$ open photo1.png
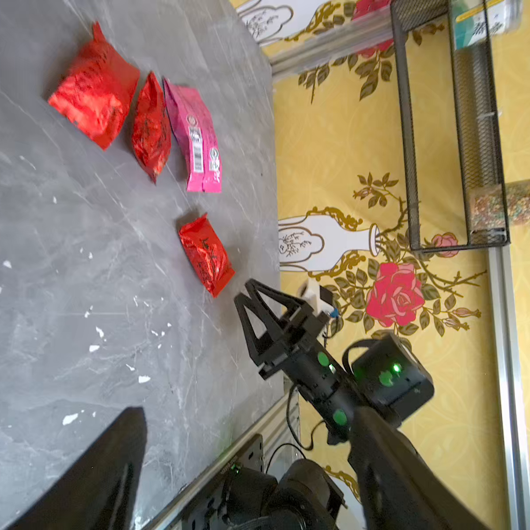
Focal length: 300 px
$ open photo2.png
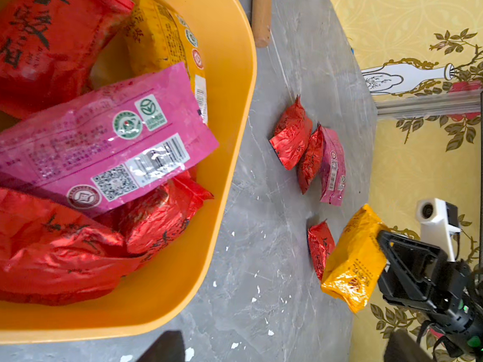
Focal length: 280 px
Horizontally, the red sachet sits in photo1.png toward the left.
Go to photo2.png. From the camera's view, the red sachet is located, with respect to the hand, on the left.
